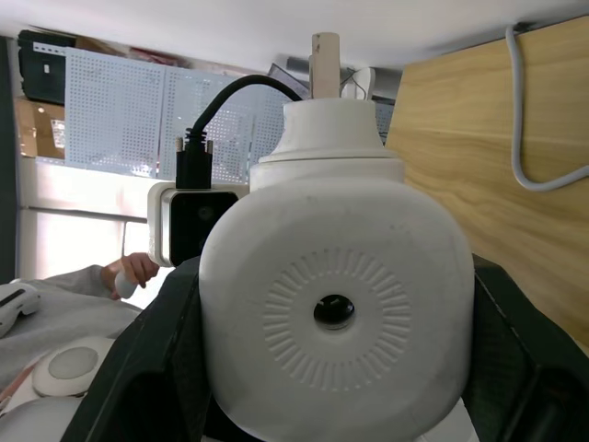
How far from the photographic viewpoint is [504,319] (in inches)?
2.46

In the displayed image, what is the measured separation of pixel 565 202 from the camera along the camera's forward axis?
283 millimetres

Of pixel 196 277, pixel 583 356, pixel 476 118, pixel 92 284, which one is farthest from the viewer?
pixel 92 284

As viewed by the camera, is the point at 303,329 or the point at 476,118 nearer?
the point at 303,329

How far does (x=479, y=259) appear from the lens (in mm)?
81

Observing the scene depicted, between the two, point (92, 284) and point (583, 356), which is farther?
point (92, 284)

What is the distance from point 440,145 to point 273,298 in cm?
46.4

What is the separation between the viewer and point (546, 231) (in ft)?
0.976

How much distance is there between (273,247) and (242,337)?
2.0 cm

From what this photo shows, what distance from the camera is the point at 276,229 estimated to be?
0.229ft

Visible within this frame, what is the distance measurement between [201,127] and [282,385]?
0.503ft

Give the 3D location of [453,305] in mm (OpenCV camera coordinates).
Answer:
(32, 17, 71)

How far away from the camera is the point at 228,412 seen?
75mm

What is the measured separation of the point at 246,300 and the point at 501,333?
4.8 cm

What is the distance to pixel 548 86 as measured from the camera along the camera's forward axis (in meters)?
0.314

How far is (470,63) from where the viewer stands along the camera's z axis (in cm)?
42.6

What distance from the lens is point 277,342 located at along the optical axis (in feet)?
0.241

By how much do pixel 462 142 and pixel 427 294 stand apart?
1.349 ft

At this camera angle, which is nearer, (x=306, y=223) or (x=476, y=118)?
(x=306, y=223)

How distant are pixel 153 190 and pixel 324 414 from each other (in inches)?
6.16

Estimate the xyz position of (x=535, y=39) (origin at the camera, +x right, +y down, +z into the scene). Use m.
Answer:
(0.231, -0.174, 0.336)

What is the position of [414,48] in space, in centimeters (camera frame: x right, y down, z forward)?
(19.4, -27.6, 56.6)

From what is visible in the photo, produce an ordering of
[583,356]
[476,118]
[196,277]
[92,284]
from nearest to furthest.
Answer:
[583,356], [196,277], [476,118], [92,284]
